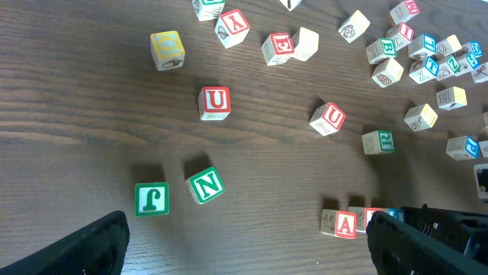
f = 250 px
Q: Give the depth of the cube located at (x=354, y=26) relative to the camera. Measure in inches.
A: Around 15.0 inches.
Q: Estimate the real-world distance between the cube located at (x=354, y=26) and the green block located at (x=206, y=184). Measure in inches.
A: approx 13.0 inches
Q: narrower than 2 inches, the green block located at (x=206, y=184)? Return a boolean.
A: true
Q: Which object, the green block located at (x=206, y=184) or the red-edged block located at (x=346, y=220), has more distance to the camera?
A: I'd go with the red-edged block.
